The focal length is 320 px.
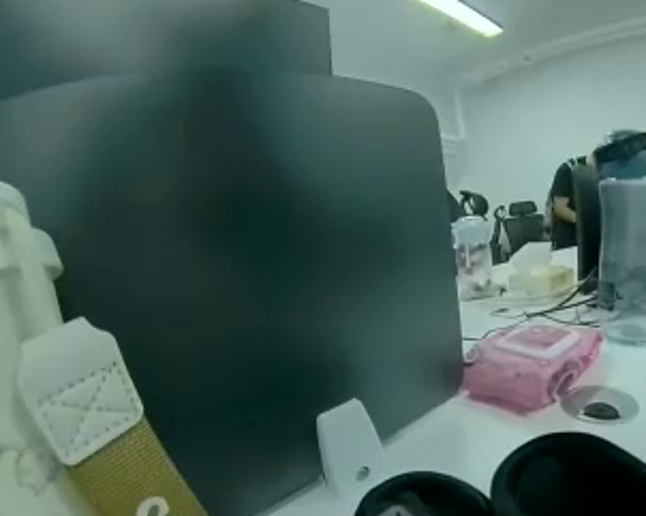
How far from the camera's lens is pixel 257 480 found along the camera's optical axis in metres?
0.16

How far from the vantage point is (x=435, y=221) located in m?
0.23

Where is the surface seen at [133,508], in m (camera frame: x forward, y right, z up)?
(0.067, -0.055, -0.060)

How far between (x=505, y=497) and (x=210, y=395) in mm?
158

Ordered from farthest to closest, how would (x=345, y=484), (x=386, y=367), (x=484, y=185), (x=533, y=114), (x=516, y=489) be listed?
(x=484, y=185) > (x=533, y=114) > (x=386, y=367) > (x=345, y=484) > (x=516, y=489)

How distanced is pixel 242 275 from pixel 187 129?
0.243 feet

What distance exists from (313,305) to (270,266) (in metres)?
0.03

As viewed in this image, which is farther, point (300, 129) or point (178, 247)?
point (300, 129)

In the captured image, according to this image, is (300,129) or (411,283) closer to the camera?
(300,129)

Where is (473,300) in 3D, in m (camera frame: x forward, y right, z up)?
(0.620, 0.309, -0.077)

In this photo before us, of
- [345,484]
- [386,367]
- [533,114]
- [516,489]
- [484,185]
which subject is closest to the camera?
[516,489]

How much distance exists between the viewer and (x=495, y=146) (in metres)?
3.56

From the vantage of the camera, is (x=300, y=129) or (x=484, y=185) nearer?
(x=300, y=129)

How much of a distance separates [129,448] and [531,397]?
0.26m

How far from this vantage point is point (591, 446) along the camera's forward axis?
0.10 m

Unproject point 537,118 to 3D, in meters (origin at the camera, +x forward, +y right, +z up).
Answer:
(3.125, 2.197, 1.690)

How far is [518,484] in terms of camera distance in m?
0.12

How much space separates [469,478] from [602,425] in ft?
0.38

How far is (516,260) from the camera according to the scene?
620 millimetres

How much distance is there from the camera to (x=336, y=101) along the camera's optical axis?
0.20m

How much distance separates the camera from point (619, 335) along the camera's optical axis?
0.28 meters

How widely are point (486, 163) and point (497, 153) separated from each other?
18.0 centimetres

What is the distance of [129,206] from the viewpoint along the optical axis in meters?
0.15
